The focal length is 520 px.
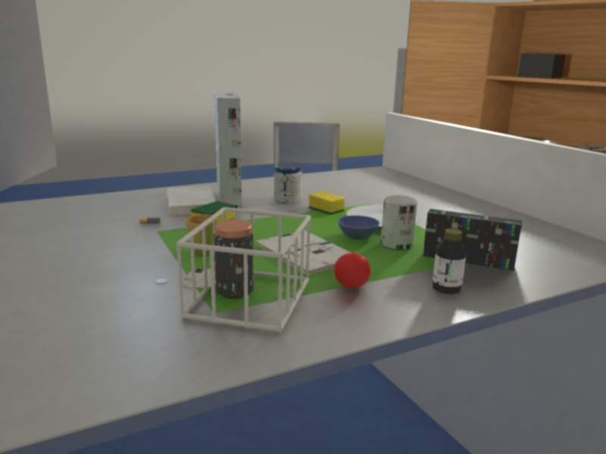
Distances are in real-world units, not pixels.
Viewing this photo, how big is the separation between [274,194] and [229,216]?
209 mm

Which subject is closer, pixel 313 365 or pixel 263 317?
pixel 313 365

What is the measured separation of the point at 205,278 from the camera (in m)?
0.938

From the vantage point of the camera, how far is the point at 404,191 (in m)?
1.660

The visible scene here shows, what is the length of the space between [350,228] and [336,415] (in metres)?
1.034

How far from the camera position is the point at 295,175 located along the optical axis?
148.2 cm

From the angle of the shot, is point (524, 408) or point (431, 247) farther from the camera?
point (524, 408)

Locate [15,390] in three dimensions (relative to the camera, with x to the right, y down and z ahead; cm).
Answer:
(-37.1, 21.0, 67.6)

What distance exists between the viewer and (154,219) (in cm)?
130.7

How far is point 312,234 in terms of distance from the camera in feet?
4.012

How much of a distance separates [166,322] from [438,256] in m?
0.496

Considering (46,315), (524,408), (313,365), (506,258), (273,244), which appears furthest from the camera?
(524,408)

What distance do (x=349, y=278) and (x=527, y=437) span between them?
998 mm

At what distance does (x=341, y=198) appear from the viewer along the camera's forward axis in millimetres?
1423

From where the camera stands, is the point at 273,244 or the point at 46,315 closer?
the point at 46,315

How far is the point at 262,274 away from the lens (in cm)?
101.8

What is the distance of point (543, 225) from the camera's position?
1373 millimetres

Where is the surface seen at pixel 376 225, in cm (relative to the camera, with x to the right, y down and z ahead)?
(17.1, -0.3, 121.6)

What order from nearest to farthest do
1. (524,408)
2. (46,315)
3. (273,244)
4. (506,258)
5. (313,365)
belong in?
1. (313,365)
2. (46,315)
3. (506,258)
4. (273,244)
5. (524,408)

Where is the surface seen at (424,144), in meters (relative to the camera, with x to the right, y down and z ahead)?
(0.417, -0.282, 1.797)

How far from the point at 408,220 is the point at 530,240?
33.4 centimetres

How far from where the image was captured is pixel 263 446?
1.799 metres

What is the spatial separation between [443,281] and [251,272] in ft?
1.160
